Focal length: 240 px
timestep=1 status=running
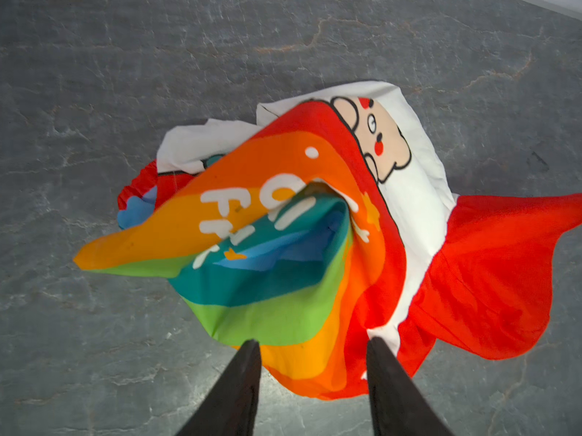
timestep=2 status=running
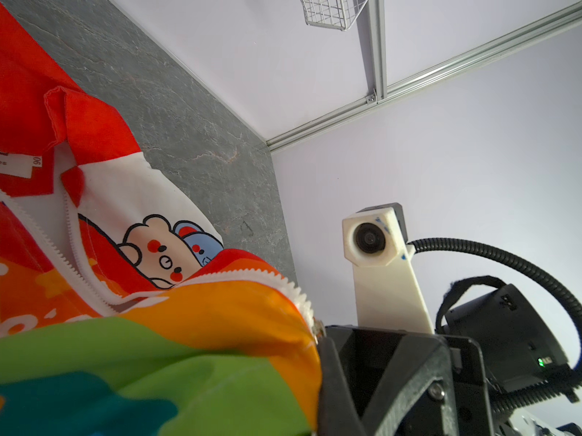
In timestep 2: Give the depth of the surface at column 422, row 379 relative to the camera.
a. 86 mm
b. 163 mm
a. 86 mm
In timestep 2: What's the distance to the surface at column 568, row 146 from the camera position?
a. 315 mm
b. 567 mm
b. 567 mm
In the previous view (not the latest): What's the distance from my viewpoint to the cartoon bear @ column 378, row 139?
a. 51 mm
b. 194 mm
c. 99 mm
b. 194 mm
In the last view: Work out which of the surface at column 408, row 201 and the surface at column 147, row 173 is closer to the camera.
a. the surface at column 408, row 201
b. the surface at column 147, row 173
b. the surface at column 147, row 173
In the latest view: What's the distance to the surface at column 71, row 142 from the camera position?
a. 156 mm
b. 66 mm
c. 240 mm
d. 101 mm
c. 240 mm
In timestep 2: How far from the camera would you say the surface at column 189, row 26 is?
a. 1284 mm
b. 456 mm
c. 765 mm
b. 456 mm
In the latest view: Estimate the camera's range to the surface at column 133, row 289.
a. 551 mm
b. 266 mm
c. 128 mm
b. 266 mm
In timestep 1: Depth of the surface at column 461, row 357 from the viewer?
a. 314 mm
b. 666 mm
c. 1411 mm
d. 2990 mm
a. 314 mm
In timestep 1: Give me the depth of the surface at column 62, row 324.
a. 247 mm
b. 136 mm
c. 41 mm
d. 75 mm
a. 247 mm
